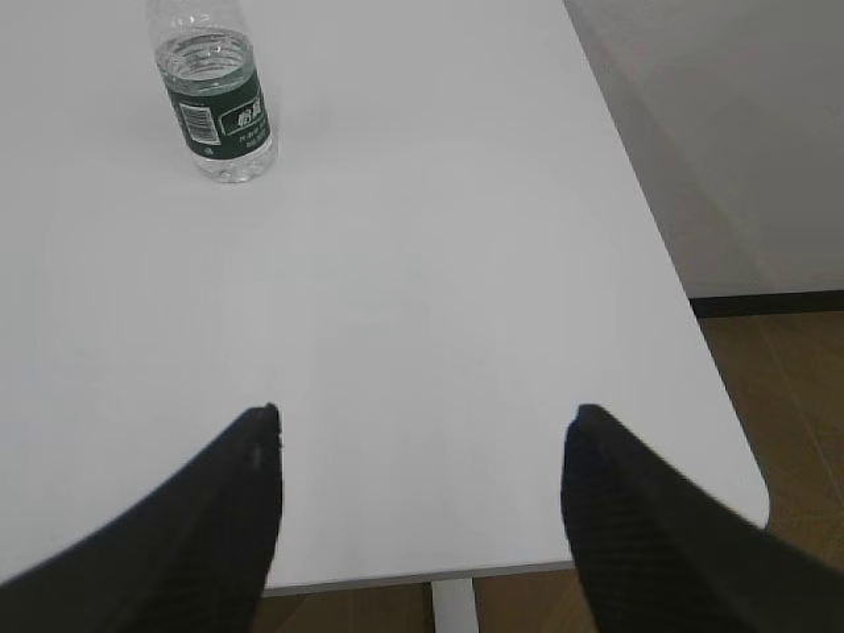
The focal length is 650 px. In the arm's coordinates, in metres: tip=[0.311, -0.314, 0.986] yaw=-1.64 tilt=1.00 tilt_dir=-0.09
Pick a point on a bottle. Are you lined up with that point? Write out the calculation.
Bottle: at (214, 96)
Going straight down, the gripper lands at: (397, 600)
Error right in the picture ≈ -0.117 m
Error up in the picture ≈ 0.282 m
Picture right, in the arm's axes = (cos(yaw), sin(yaw)) = (cos(-1.64), sin(-1.64)) = (-0.069, -0.998)
Picture up, in the arm's axes = (-sin(yaw), cos(yaw)) = (0.998, -0.069)
Move = error right * picture right + error up * picture up = -0.117 * (-0.069, -0.998) + 0.282 * (0.998, -0.069) = (0.290, 0.097) m
Goal = tip + move = (0.311, -0.314) + (0.290, 0.097) = (0.601, -0.217) m
Distance to move = sqrt(0.290^2 + 0.097^2) = 0.306 m
Lined up (within 0.02 m)? 0.306 >= 0.02, so no
